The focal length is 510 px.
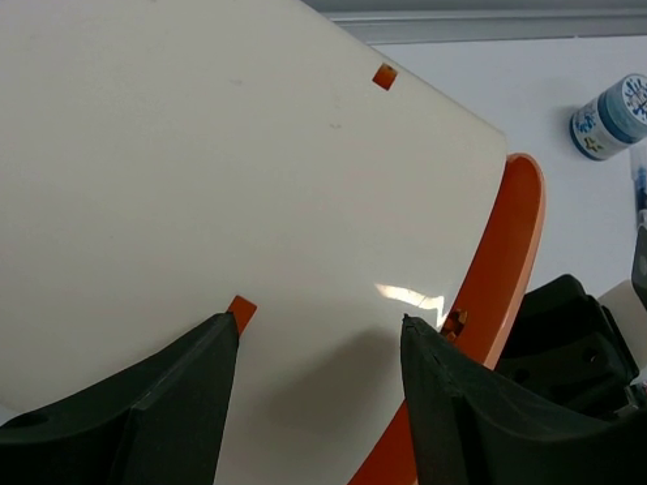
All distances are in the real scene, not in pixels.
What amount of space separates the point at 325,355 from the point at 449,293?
0.045 m

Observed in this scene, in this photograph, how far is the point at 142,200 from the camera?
0.155 m

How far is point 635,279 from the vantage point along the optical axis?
252 millimetres

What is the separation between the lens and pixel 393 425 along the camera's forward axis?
0.188m

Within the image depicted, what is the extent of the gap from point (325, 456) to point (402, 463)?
0.033 m

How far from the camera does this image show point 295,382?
0.160m

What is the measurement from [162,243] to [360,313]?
0.065 metres

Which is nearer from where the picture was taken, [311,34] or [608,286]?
[311,34]

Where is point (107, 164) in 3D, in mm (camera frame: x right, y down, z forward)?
(-64, -23, 154)

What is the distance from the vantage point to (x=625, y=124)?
0.506m

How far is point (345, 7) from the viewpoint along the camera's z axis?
0.543 metres

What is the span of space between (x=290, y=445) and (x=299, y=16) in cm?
14.4

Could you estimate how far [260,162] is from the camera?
0.162 m

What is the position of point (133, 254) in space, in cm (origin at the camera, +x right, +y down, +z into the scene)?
(-5.7, 0.4, 15.4)

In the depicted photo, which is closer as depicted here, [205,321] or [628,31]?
[205,321]

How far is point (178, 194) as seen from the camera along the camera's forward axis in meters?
0.157

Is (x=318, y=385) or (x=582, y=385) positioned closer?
(x=318, y=385)

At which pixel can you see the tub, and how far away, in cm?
[620,116], 50.5 cm
